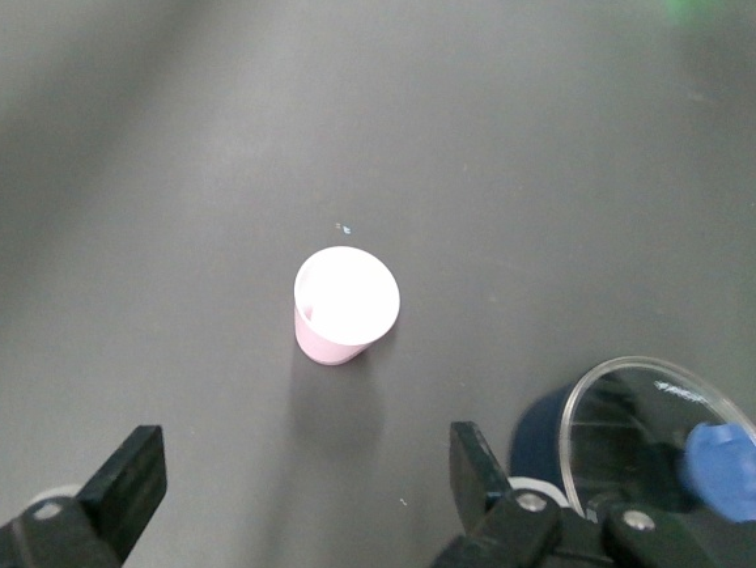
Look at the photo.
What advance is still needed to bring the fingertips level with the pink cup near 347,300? Estimated 236 mm.
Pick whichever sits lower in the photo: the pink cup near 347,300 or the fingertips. The fingertips are lower in the photo.
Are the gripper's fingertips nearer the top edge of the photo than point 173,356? No.
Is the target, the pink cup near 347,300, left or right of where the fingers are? The answer is right.
